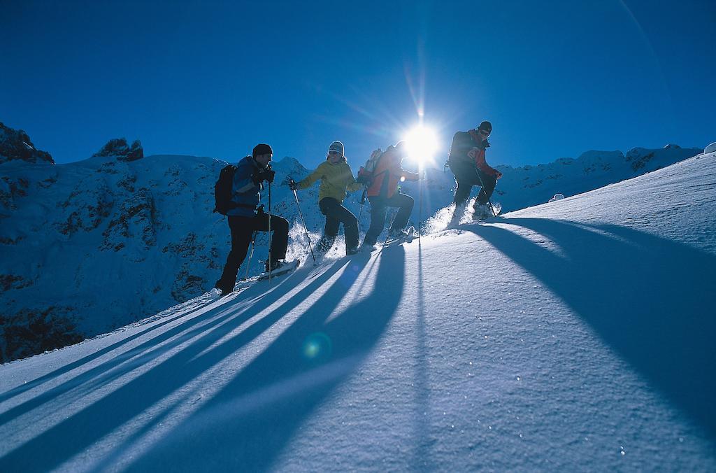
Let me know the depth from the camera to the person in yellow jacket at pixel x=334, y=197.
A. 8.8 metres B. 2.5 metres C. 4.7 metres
C. 4.7 metres

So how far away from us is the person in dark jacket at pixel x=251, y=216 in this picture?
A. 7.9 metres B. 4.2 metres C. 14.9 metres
B. 4.2 metres

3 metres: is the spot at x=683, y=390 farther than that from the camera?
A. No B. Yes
A. No

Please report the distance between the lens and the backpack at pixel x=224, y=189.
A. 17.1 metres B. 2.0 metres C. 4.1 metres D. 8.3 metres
C. 4.1 metres

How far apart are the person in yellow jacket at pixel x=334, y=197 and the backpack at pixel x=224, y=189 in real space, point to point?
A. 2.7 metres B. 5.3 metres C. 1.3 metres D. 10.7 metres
C. 1.3 metres

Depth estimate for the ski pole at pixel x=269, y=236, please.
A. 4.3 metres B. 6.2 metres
A. 4.3 metres

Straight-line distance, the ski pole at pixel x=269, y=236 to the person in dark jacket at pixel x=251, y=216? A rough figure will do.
0.3 metres.

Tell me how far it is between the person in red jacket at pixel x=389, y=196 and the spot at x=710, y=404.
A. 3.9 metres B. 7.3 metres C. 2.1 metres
A. 3.9 metres

